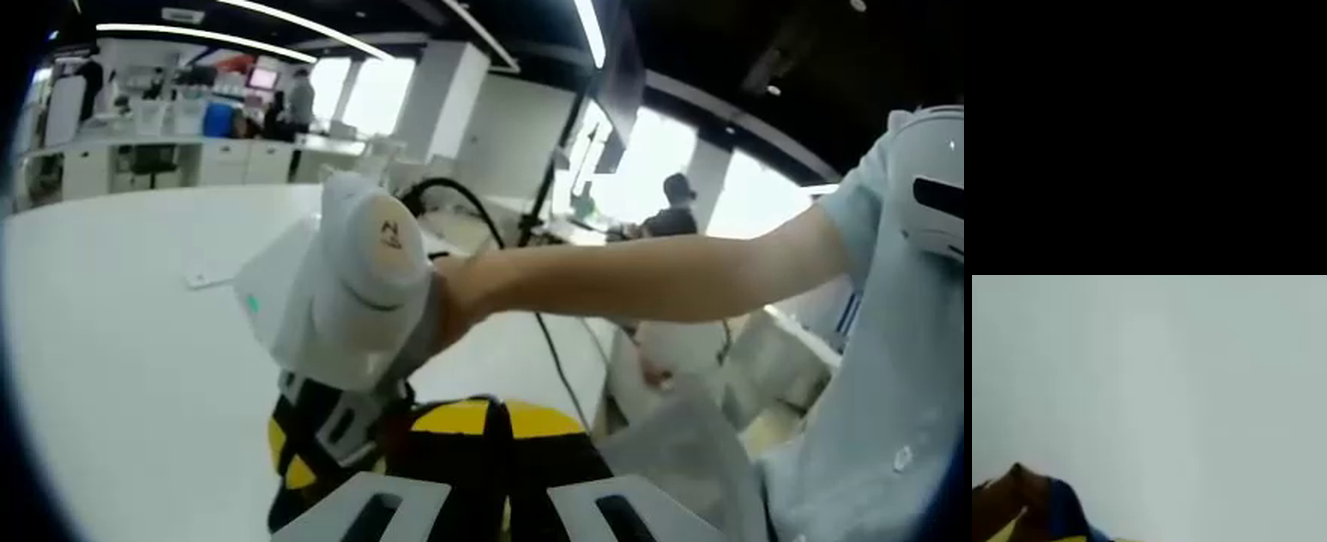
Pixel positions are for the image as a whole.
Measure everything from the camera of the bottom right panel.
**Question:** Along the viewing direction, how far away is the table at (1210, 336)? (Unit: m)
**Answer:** 0.296 meters

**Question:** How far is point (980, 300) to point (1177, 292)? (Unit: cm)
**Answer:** 23.8 centimeters

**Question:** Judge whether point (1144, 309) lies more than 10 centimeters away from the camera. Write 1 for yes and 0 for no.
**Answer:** 1

